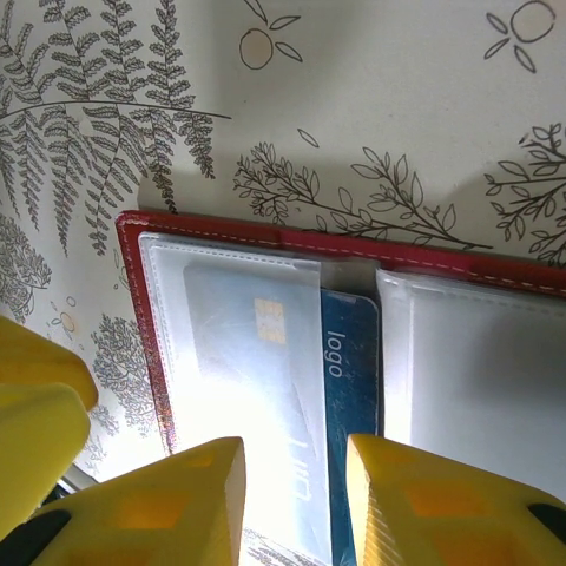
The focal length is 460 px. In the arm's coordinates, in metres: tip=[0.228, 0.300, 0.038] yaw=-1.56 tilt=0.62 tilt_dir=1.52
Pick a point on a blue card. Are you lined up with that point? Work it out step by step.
Blue card: pixel (349, 377)
Where the gripper would land if lowered straight down: (348, 403)
Error right in the picture ~ 0.000 m
Error up in the picture ~ 0.008 m
Picture right, in the arm's axes = (cos(yaw), sin(yaw)) = (cos(-1.56), sin(-1.56)) = (0.011, -1.000)
Picture up, in the arm's axes = (-sin(yaw), cos(yaw)) = (1.000, 0.011)
Move = error right * picture right + error up * picture up = 0.000 * (0.011, -1.000) + 0.008 * (1.000, 0.011) = (0.008, 0.000) m
Goal = tip + move = (0.228, 0.300) + (0.008, 0.000) = (0.236, 0.300) m
Distance to move = sqrt(0.008**2 + 0.000**2) = 0.008 m
Lined up (within 0.02 m)? 0.008 < 0.02, so yes
